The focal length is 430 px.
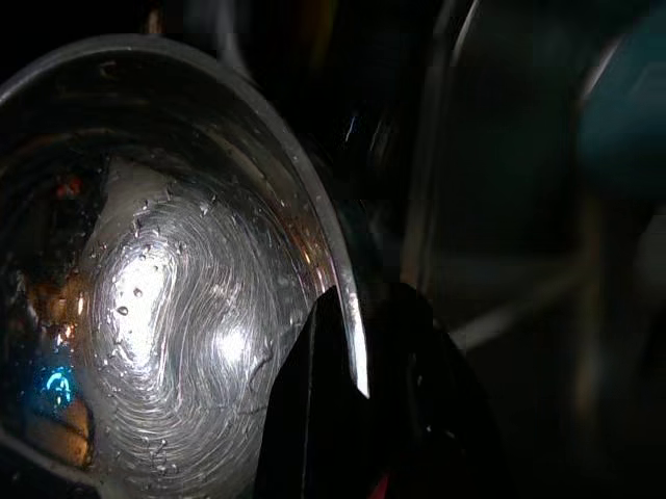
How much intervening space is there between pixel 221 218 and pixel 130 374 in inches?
2.52

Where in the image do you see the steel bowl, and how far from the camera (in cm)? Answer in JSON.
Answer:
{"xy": [176, 303], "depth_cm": 14.1}

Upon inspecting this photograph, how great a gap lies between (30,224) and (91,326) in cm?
4.3

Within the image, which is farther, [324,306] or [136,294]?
[136,294]

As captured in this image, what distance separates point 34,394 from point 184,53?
0.431 feet

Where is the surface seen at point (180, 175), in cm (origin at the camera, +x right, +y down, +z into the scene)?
(-4.8, -2.3, 13.5)

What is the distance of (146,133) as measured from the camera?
13.2 centimetres

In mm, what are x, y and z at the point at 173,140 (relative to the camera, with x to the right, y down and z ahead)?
(-49, -32, 130)

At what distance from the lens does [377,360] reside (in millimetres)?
78

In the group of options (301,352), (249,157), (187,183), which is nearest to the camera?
(301,352)

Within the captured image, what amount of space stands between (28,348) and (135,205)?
66 millimetres

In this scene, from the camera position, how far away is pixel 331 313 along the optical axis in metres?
0.082

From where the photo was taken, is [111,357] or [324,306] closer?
[324,306]

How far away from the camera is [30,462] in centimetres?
14.8

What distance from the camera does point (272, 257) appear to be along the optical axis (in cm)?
12.5

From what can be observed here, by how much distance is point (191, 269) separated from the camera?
0.457 feet

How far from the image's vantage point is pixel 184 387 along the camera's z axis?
13.8 centimetres

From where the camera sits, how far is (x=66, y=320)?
0.153 m
